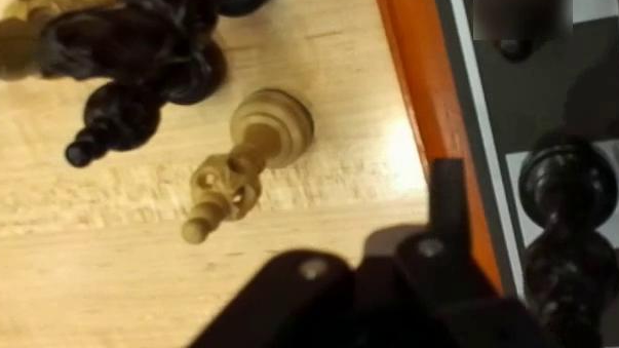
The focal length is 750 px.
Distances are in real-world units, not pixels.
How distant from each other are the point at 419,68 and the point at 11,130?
0.562 ft

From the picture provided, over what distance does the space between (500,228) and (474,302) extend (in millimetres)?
155

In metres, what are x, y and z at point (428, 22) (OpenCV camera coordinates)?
(0.036, -0.046, 0.225)

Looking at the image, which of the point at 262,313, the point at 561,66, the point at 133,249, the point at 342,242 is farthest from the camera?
the point at 133,249

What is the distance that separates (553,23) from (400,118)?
10.8 centimetres

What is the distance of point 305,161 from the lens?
0.284 m

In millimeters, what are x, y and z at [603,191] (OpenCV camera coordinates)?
(88, 6, 216)

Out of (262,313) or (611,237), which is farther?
(611,237)

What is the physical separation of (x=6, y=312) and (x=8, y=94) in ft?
0.392

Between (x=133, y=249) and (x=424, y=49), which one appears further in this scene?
(x=133, y=249)

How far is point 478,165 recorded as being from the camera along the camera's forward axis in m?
0.240

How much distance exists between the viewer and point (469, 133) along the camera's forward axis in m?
0.234

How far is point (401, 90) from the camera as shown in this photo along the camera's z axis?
0.239 meters

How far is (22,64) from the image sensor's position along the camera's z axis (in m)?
0.211

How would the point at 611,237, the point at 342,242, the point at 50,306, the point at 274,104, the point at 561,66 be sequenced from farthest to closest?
1. the point at 50,306
2. the point at 342,242
3. the point at 274,104
4. the point at 611,237
5. the point at 561,66

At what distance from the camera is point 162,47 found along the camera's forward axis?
0.200m

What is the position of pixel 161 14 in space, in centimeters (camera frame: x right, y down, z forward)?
(-3.7, -4.1, 20.0)

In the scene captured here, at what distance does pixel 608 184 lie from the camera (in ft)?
0.717

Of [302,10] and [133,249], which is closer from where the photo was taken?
[302,10]

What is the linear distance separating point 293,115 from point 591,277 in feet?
0.397

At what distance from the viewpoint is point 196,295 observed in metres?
0.338

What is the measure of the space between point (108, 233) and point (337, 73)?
0.431 feet

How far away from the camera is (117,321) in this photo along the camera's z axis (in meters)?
0.361
